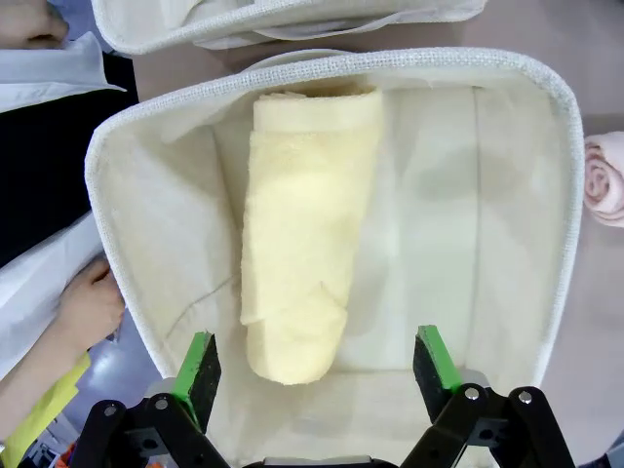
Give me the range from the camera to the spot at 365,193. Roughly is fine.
213 mm
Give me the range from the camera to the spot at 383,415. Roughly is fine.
285 mm
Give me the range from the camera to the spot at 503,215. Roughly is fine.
219 mm
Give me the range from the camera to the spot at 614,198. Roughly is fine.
177 mm
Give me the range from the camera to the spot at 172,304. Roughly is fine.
214 mm
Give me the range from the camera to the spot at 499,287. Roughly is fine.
239 mm
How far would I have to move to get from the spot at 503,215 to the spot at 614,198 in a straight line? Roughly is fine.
88 mm
